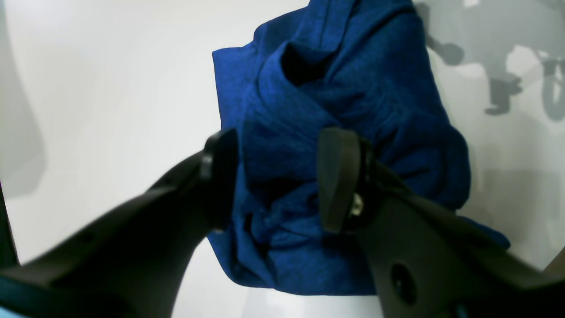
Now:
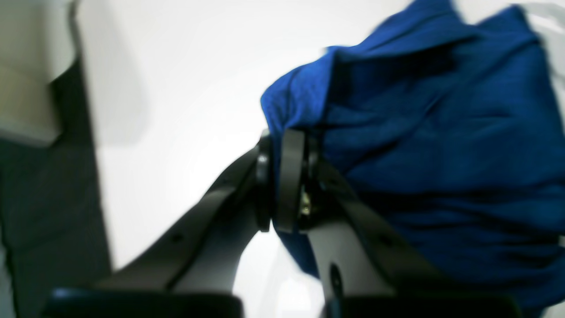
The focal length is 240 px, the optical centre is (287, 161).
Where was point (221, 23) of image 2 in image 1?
[105, 43]
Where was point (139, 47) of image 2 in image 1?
[23, 85]
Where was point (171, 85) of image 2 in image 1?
[63, 120]
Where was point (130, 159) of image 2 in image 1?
[33, 209]
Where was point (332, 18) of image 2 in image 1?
[214, 20]
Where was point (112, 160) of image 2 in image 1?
[14, 215]
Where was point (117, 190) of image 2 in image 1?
[25, 247]
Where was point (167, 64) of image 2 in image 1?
[55, 97]
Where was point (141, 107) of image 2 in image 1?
[35, 151]
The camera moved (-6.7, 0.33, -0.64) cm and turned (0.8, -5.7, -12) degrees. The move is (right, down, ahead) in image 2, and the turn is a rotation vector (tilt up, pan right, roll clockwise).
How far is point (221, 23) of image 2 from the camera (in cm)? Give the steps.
Same point in image 1: (105, 43)
Lens distortion: small
Corrected for the turn = (105, 43) rotated by (-0.8, 5.7, 12) degrees = (166, 24)
Shift in x = 166 - 221 = -55 px
Pixels from centre = 166 - 287 = -121 px
Depth = (focal length * move right - pixels from centre * move ahead) / shift = (240 * (-6.7) - (-121) * (-0.64)) / (-55) = (-1608 - 77.44) / (-55) = -1685.44 / (-55) = 30.6 cm
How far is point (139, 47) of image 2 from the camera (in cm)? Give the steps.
Same point in image 1: (23, 85)
Lens distortion: too large to triangulate
Depth: about 33.0 cm
